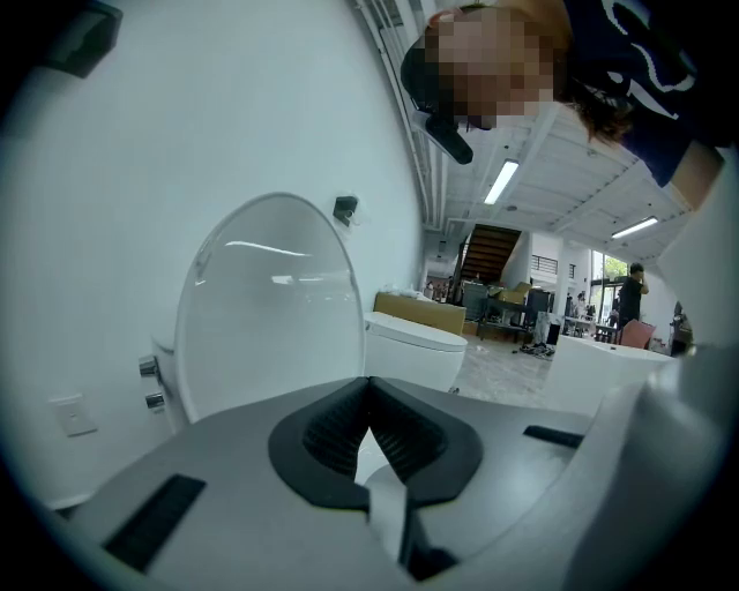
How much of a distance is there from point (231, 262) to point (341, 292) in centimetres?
23.2

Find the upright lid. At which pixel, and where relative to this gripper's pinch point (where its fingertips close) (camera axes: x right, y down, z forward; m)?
(271, 300), offset (-0.152, -0.040, 0.132)

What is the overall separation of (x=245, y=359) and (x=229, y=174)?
0.515 m

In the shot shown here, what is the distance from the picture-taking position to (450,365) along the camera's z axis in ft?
2.944

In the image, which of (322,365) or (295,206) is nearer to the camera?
(295,206)

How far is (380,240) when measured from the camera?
1.613 m

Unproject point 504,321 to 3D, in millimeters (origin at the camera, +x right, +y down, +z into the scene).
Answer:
(3175, 695, 3476)

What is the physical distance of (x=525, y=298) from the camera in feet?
10.562

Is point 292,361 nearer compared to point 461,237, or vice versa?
point 292,361

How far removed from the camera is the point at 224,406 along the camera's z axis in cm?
14.5

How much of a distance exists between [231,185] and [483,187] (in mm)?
3927

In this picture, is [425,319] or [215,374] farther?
[425,319]

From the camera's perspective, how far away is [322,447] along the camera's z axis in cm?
6.2

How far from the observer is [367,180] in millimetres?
1165

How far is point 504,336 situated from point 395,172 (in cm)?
406.9

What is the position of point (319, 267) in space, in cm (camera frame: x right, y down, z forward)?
(-9.5, -4.8, 32.9)

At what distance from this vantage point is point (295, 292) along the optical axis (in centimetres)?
28.2

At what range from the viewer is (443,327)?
1.411 m
